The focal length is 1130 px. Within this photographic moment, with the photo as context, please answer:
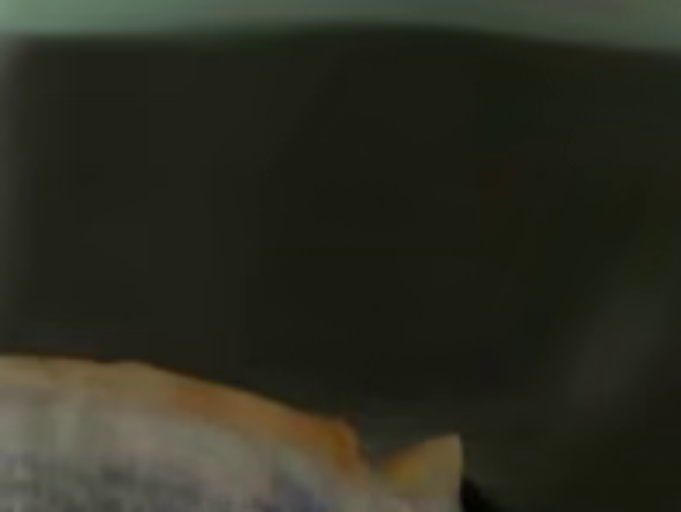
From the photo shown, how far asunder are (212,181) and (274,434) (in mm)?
44

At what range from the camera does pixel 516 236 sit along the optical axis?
13.4 centimetres

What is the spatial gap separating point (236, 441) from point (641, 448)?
0.301 ft

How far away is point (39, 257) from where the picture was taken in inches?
4.81

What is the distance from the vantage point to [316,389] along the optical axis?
14.2 centimetres

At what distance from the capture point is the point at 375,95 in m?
0.118

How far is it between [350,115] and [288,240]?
1.7 cm

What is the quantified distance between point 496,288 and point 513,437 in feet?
0.083

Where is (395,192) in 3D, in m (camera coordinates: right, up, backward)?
(0.005, 0.007, -0.126)

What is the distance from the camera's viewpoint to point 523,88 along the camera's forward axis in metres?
0.121

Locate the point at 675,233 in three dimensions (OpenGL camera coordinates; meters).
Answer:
(0.036, 0.003, -0.138)

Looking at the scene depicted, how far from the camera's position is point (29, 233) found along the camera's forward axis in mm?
120

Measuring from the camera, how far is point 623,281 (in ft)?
0.464

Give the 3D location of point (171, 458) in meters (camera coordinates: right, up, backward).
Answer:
(-0.012, -0.014, -0.077)

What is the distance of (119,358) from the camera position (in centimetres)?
13.3

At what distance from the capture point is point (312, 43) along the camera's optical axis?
0.113 meters

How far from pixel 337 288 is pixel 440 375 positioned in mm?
20

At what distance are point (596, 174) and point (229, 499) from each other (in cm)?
6.8
